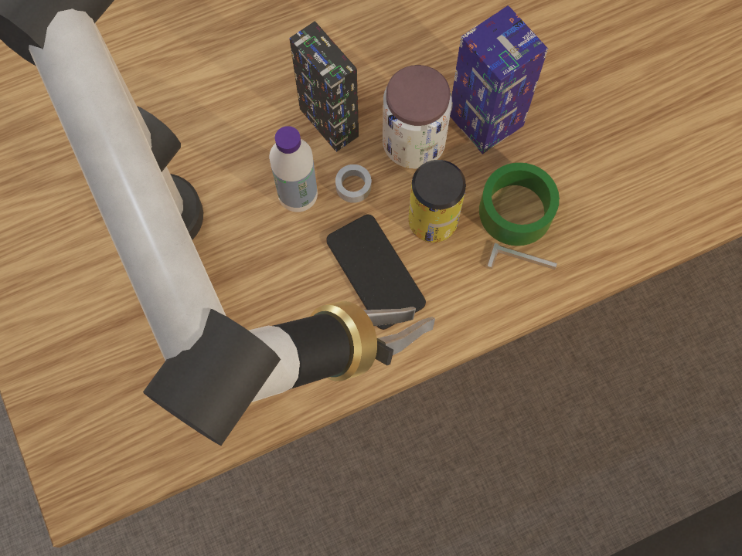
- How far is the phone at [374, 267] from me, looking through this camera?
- It's about 4.1 ft away.
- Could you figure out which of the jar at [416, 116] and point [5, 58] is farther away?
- Point [5, 58] is the farther one.
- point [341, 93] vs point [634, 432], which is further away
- Probably point [634, 432].
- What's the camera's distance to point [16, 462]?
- Roughly 6.9 ft.
